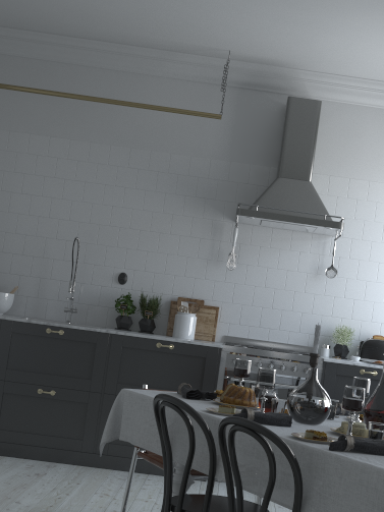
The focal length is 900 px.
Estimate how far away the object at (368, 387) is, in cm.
419.3
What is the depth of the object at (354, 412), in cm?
342.1
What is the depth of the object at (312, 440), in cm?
337.0
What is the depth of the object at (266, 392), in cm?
391.8
